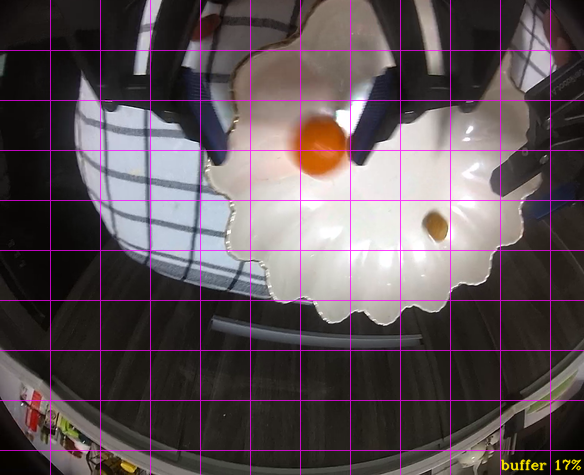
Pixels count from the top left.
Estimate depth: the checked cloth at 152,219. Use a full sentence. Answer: The camera is separated from the checked cloth at 152,219 by 23.0 centimetres.
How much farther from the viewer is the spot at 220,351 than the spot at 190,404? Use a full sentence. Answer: In this image, the spot at 220,351 is behind the spot at 190,404 by roughly 11.8 centimetres.
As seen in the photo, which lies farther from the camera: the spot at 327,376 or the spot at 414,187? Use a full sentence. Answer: Comparing the spot at 327,376 with the spot at 414,187, the object at greater depth is the spot at 327,376.
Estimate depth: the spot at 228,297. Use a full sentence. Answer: The spot at 228,297 lies at roughly 53.9 centimetres from the camera.
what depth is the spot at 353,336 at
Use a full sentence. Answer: In this image, the depth of the spot at 353,336 is roughly 50.2 centimetres.
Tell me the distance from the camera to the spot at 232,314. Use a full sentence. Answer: The depth at the spot at 232,314 is 50.1 centimetres.
